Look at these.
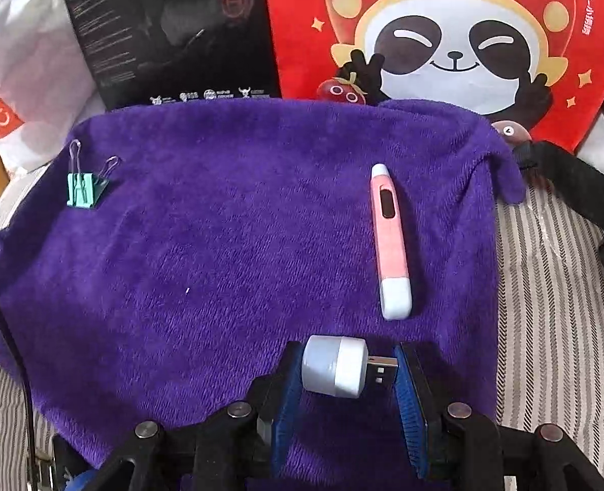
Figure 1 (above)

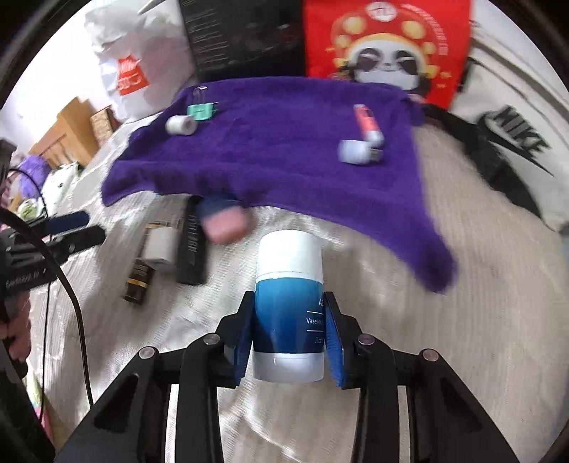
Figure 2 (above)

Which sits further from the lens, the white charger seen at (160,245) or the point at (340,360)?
the white charger seen at (160,245)

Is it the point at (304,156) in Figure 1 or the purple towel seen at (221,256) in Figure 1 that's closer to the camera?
the purple towel seen at (221,256) in Figure 1

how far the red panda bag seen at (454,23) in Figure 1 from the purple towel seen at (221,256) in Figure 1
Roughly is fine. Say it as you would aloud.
eighteen centimetres

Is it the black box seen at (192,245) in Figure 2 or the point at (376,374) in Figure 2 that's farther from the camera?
the black box seen at (192,245) in Figure 2

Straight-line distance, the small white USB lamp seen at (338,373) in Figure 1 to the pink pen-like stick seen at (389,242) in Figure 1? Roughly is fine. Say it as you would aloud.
six centimetres

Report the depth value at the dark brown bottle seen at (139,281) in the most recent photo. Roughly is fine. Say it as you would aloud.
fifteen centimetres

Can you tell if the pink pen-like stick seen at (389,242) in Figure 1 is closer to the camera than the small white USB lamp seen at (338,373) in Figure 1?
no

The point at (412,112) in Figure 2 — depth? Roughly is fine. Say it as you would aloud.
twenty-one centimetres

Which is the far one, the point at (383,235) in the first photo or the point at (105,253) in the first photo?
the point at (105,253) in the first photo

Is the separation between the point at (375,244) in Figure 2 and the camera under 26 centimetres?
yes

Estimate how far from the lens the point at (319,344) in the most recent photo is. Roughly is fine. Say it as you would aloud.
nine centimetres

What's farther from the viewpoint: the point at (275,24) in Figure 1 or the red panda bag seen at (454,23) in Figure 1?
the point at (275,24) in Figure 1

